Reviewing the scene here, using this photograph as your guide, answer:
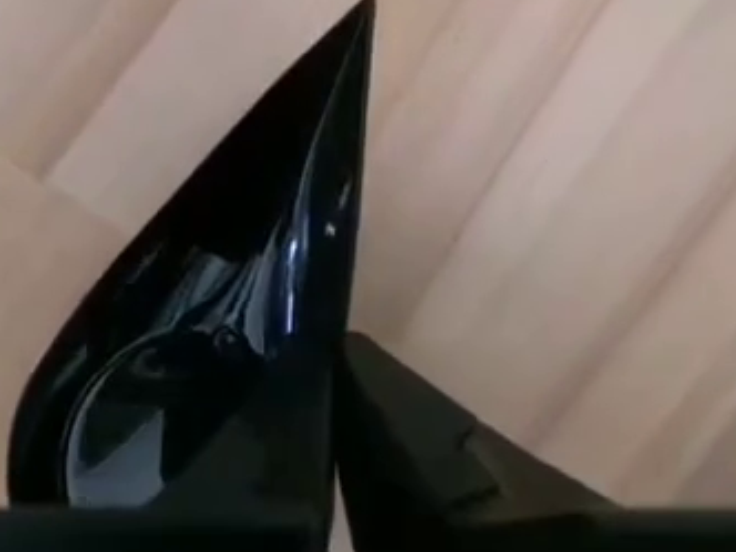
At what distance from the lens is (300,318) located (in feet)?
0.359

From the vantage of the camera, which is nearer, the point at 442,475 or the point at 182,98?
the point at 442,475

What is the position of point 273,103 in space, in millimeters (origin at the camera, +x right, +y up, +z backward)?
(-14, 26, -106)

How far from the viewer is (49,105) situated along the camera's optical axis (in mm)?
103

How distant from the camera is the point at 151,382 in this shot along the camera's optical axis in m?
0.108

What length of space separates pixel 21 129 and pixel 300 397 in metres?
0.061

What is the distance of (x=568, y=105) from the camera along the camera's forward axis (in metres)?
0.117

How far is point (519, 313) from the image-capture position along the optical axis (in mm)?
119

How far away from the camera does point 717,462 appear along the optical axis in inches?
5.01

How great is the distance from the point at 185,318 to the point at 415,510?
0.180 feet

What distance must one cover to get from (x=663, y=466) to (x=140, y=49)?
0.107m

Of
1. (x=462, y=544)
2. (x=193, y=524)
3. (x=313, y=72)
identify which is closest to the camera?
(x=193, y=524)

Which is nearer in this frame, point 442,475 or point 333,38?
point 442,475

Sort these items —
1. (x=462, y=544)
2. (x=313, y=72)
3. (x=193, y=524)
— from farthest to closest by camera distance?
(x=313, y=72) > (x=462, y=544) > (x=193, y=524)

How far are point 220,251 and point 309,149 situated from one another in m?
0.021

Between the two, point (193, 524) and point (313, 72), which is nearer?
point (193, 524)

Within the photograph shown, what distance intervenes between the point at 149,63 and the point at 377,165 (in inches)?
1.51

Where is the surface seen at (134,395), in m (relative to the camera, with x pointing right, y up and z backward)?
(-0.036, -0.019, -0.108)

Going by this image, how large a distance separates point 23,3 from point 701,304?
0.383 ft

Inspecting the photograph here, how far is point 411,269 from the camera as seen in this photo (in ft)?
0.378

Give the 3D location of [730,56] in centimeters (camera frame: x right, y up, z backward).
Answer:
(5.7, 3.5, -12.1)

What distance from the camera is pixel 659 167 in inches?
4.74

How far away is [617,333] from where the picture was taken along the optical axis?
0.122m
